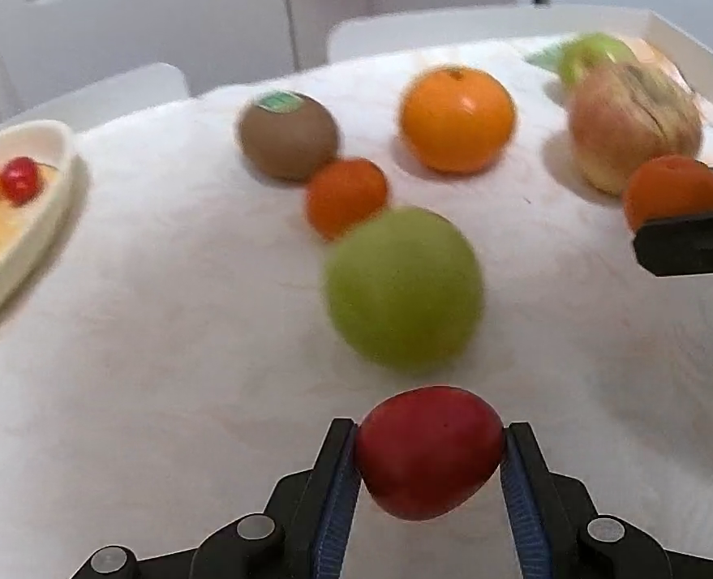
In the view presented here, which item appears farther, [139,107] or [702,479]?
[139,107]

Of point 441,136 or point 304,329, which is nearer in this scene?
point 304,329

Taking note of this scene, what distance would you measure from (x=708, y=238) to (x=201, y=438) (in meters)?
0.178

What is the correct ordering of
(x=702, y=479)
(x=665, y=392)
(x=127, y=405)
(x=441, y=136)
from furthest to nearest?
(x=441, y=136), (x=127, y=405), (x=665, y=392), (x=702, y=479)

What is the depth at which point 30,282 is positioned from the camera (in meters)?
0.233

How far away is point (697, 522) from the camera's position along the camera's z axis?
12.3 cm

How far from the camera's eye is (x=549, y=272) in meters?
0.199

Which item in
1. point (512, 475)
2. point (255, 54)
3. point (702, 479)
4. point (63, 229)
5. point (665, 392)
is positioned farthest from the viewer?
point (255, 54)

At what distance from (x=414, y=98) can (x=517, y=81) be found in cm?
12.4

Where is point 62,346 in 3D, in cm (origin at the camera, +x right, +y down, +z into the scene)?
(-13.8, 2.4, 20.3)

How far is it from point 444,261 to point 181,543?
126mm

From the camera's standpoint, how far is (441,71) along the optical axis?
225 mm

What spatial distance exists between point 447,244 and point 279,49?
1135 mm

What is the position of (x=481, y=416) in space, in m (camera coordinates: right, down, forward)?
(0.028, 0.029, 0.110)

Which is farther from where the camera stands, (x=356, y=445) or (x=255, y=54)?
(x=255, y=54)

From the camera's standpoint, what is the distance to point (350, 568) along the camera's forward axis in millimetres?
135

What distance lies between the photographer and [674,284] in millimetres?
187

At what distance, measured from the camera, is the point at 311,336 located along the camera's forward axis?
0.191 m

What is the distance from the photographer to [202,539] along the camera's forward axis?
14.5cm

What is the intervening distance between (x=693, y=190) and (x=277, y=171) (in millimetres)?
186

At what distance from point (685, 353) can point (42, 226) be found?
0.999ft

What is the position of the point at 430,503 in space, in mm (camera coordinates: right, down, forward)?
(15, 48, 103)

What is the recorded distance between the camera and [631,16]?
0.317 m
